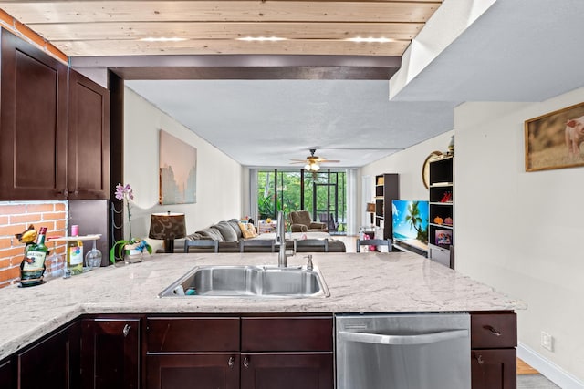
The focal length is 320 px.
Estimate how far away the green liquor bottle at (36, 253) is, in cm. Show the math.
Opposite edges: (41, 227), (37, 285)
Physical size ~ 30.5 cm
Apparent size = sqrt((41 - 37)**2 + (285 - 227)**2) = 58 px
Depth = focal length * physical size / apparent size = 320 * 30.5 / 58 = 168.3 cm
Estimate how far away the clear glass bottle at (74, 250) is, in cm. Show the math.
Opposite edges: (75, 225), (75, 274)
Physical size ~ 30.0 cm
Apparent size = 274 - 225 = 49 px
Depth = focal length * physical size / apparent size = 320 * 30.0 / 49 = 195.9 cm
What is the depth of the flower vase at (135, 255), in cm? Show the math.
Opposite edges: (134, 243), (134, 263)
Physical size ~ 14.0 cm
Apparent size = 263 - 243 = 20 px
Depth = focal length * physical size / apparent size = 320 * 14.0 / 20 = 224.0 cm
